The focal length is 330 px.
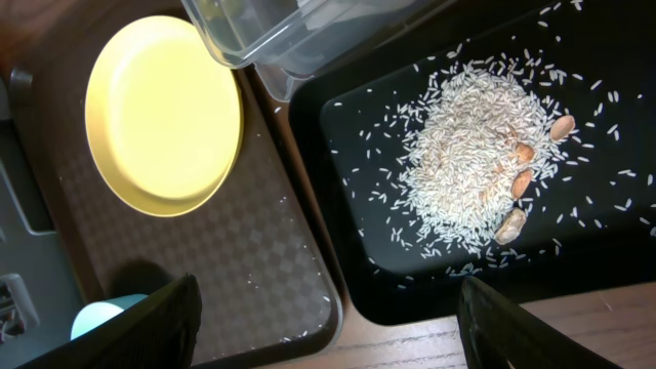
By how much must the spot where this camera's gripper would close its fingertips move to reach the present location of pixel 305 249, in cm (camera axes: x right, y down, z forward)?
(-1.7, 2.4, 20.1)

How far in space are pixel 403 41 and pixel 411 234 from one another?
14.3cm

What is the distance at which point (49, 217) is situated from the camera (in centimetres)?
39.1

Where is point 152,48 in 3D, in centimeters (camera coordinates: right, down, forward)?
(-16.8, -13.1, 32.1)

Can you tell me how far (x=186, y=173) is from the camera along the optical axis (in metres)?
0.326

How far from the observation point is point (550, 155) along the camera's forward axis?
225 mm

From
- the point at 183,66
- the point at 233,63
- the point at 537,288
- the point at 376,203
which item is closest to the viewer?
the point at 233,63

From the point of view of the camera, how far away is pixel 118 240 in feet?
1.212

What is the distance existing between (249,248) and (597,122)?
11.29 inches

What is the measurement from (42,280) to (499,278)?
0.456 meters

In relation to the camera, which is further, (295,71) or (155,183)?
(155,183)

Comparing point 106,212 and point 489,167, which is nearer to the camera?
point 489,167

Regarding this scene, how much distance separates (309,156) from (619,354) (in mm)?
258

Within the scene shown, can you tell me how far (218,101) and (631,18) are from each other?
304 mm

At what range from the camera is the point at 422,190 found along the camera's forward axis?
25.5cm

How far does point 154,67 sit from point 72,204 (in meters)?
0.200

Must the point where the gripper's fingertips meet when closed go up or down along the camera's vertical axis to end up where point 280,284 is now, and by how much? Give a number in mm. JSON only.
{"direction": "down", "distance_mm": 59}

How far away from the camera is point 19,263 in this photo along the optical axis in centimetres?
35.2

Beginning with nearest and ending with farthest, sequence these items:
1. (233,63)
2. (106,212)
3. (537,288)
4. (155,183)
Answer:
(233,63)
(537,288)
(155,183)
(106,212)

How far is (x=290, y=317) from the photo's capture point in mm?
308

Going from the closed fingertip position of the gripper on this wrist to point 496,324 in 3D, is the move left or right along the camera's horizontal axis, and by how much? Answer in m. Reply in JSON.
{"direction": "right", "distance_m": 0.041}

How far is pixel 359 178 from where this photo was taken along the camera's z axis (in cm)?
27.2

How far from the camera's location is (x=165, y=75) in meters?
0.321

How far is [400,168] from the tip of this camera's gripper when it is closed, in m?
0.181

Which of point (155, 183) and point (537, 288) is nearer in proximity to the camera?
point (537, 288)

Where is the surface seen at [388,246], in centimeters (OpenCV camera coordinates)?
(5.2, 5.2, 27.1)

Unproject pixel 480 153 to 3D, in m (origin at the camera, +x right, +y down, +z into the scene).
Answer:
(0.112, -0.022, 0.239)
